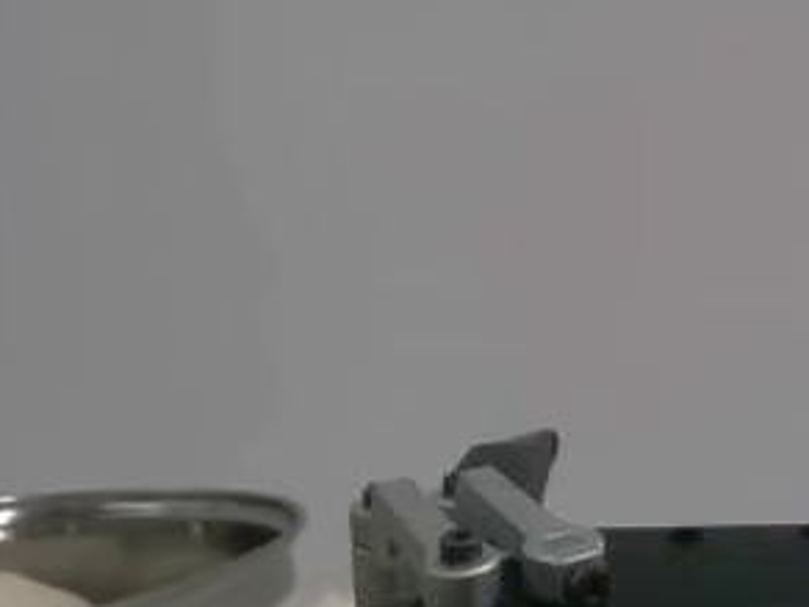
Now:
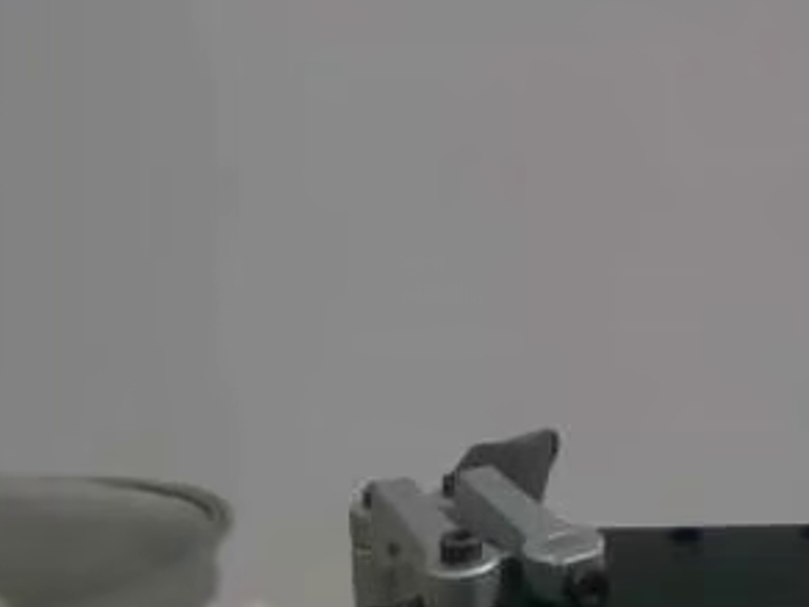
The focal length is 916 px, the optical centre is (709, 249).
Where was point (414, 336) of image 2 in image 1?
[456, 348]
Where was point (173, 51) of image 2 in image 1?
[215, 84]
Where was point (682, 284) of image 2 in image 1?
[714, 286]
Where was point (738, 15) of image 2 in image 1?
[756, 23]
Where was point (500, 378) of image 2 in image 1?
[541, 385]
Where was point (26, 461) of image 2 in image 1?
[90, 484]
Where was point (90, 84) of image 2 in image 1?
[138, 119]
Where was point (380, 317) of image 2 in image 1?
[423, 330]
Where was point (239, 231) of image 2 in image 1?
[285, 253]
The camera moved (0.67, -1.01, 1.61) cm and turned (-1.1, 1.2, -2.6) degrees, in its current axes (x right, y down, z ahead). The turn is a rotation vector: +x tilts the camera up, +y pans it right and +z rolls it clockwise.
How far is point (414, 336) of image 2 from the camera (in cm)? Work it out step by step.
In image 1: (456, 348)
Lens distortion: small
With the camera's turn undone = (456, 348) rotated by (1.1, -1.2, 2.6) degrees = (432, 319)
Parallax in x = 432 - 414 = 18 px
Pixels from centre = 432 - 709 = -277 px
Depth = (focal length * move right - pixels from centre * move ahead) / parallax = (916 * 0.67 - (-277) * 1.61) / 18 = (613.72 - (-445.97)) / 18 = 1059.69 / 18 = 58.9 cm
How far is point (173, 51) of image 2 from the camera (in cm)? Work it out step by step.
In image 1: (215, 84)
Lens distortion: small
With the camera's turn undone = (215, 84) rotated by (1.1, -1.2, 2.6) degrees = (197, 41)
Parallax in x = 197 - 173 = 24 px
Pixels from centre = 197 - 709 = -512 px
Depth = (focal length * move right - pixels from centre * move ahead) / parallax = (916 * 0.67 - (-512) * 1.61) / 24 = (613.72 - (-824.32)) / 24 = 1438.04 / 24 = 59.9 cm
